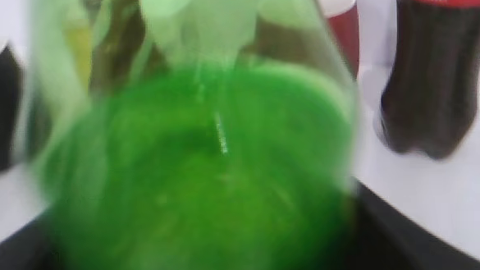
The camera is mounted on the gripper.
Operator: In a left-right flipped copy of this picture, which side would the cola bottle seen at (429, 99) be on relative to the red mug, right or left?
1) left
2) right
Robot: 1) left
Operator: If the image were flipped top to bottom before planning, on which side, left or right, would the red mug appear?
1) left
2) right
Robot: 2) right
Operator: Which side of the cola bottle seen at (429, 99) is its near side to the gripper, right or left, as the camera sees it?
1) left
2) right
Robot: 1) left
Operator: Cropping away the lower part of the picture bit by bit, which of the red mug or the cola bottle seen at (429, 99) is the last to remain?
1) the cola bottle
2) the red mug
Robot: 2) the red mug
